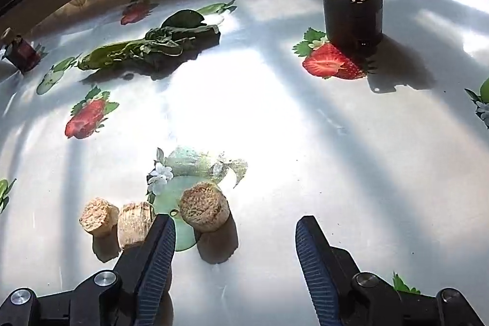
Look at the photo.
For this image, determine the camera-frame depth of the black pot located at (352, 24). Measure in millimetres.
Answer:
Its depth is about 231 mm.
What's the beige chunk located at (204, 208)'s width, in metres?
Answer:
Approximately 0.027 m.
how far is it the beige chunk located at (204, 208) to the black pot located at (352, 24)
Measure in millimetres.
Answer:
Around 197 mm.
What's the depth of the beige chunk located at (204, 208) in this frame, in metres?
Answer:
It's about 0.170 m away.
